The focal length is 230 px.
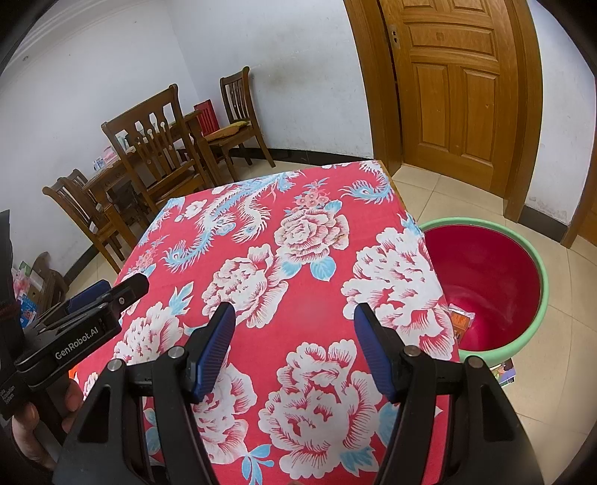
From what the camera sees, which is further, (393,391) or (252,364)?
(252,364)

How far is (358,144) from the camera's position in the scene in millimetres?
1359

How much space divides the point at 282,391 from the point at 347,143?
4.995 feet

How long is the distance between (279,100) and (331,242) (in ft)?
5.361

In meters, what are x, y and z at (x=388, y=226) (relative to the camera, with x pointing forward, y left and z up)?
(0.301, -0.129, 0.029)

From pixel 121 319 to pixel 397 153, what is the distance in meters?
1.623

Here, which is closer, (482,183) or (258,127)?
(482,183)

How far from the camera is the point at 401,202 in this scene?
32.7 centimetres

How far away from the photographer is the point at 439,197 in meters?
1.122

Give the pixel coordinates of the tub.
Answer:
(537, 297)

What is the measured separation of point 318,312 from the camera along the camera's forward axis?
23.7 centimetres

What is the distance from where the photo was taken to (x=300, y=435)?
0.149 metres

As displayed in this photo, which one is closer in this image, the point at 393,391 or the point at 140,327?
the point at 393,391

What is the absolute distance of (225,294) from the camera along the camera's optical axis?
28.7cm

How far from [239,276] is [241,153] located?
88.24 inches

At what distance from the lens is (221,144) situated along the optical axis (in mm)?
1471

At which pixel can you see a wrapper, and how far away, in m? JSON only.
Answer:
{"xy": [460, 322], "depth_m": 0.361}

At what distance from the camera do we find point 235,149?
2.225 meters

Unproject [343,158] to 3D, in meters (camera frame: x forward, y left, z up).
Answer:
(1.513, -0.330, 0.628)
